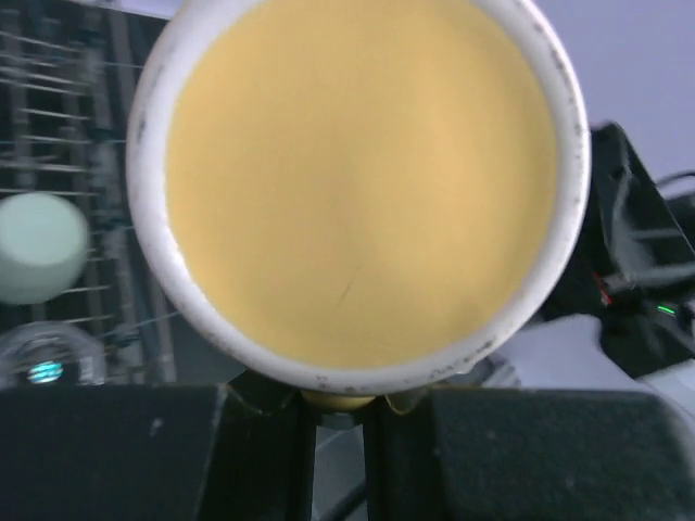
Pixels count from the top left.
Estimate the camera's range to pixel [668, 70]. I need it in mm. Leave out the unit.
Answer:
592
Tell which is farther away: pixel [112, 21] or pixel [236, 234].
Answer:
pixel [112, 21]
Does pixel [477, 141] sit beyond the 41 mm mark from the camera? Return a boolean.
Answer:
true
